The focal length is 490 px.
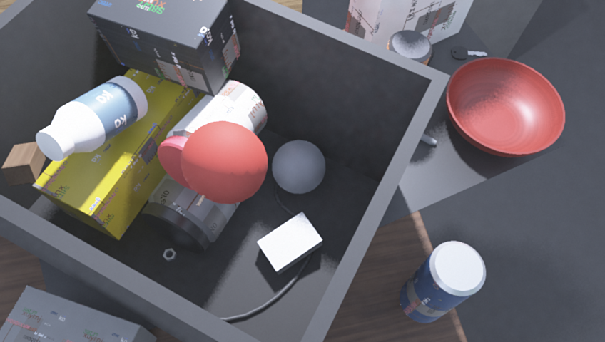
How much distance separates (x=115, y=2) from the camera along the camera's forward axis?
0.46 meters

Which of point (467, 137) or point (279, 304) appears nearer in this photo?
point (279, 304)

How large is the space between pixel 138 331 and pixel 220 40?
0.958 feet

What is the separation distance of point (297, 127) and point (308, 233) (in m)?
0.14

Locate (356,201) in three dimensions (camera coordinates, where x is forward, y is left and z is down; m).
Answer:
(0.625, -0.069, 0.039)

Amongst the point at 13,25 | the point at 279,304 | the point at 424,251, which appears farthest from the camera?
the point at 424,251

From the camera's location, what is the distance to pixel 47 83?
533 millimetres

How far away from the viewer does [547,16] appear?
2.11 m

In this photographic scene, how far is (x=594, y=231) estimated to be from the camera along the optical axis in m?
1.64

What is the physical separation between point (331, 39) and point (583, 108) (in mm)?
1773

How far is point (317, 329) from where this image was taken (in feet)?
1.11

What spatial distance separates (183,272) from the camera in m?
0.57

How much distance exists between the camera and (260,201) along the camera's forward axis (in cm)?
61.8

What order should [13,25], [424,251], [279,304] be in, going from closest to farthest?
[13,25] → [279,304] → [424,251]

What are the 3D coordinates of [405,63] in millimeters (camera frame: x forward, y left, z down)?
(455, -96, -101)

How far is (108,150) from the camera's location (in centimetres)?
49.6

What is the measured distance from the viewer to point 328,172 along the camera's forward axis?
643 mm

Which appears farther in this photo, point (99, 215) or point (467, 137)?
point (467, 137)

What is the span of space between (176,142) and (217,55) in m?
0.09

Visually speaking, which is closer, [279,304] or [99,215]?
[99,215]

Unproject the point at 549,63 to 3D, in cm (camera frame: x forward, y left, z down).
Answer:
(198.7, -100.8, -44.1)

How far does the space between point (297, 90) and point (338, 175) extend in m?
0.14

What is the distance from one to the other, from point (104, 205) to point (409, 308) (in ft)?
1.12
